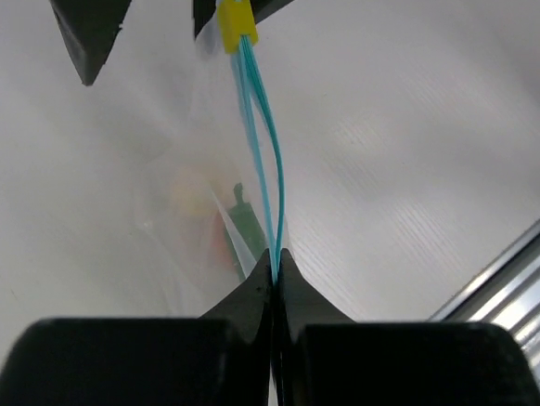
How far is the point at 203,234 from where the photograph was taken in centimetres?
35.1

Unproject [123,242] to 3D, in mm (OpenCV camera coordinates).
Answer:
(-140, 38, 350)

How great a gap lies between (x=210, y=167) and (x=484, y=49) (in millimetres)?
298

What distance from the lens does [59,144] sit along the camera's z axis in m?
0.346

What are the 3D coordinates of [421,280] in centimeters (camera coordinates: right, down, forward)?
(15.4, 7.8, 36.1)

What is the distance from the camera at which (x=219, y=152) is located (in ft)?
1.152

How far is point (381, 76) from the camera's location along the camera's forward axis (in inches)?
13.98

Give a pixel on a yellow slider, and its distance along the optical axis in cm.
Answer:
[237,24], 11.5 cm

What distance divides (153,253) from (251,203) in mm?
106

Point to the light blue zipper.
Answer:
(258,126)

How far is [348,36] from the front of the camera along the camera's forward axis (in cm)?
35.3

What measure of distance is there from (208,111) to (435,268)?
0.275m

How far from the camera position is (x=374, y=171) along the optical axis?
357 millimetres

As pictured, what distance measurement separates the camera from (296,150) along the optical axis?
0.353m

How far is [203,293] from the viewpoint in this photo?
1.159 feet

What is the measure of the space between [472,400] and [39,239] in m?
0.397
